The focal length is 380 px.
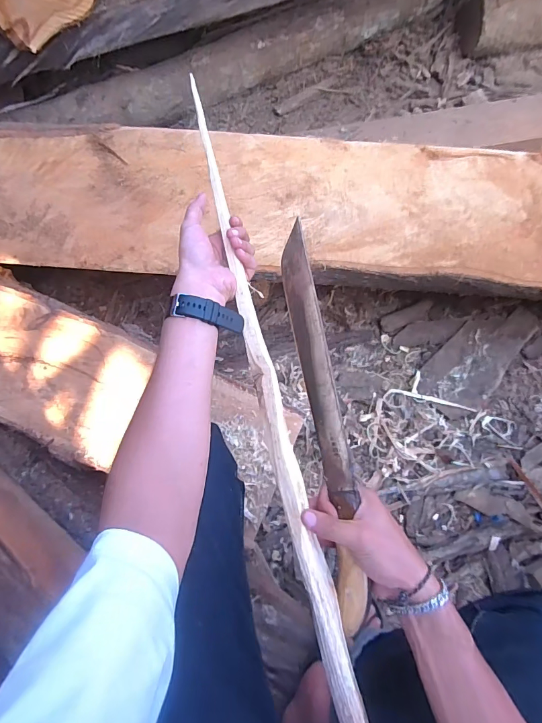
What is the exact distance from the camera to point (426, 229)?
0.764 meters

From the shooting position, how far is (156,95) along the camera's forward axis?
3.556 feet

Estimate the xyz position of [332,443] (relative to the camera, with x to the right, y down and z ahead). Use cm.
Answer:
(6.3, 8.4, 42.6)

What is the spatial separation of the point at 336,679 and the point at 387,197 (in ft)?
2.367

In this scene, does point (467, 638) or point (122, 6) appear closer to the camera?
point (467, 638)

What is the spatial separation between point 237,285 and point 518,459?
0.824m

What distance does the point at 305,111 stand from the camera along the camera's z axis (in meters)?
1.190

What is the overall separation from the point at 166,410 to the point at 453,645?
1.038 feet

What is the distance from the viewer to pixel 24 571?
0.579m

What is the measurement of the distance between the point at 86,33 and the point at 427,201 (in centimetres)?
88.6

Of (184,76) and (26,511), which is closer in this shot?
(26,511)

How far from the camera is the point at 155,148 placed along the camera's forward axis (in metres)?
0.692

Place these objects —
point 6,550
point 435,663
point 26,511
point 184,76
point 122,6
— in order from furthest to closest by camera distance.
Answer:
point 184,76
point 122,6
point 26,511
point 6,550
point 435,663

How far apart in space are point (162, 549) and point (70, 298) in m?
1.006

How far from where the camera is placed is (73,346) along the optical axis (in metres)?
0.756

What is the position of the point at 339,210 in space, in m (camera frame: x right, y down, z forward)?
(0.130, -0.301, 0.744)

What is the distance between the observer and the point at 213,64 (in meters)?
1.072

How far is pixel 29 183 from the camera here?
0.701 metres

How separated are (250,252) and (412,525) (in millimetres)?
743

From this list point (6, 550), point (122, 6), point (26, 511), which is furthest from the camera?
point (122, 6)

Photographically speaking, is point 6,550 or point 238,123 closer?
point 6,550

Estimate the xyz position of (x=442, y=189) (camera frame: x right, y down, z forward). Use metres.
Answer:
(0.322, -0.334, 0.737)

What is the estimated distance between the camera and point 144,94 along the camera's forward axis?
1077mm
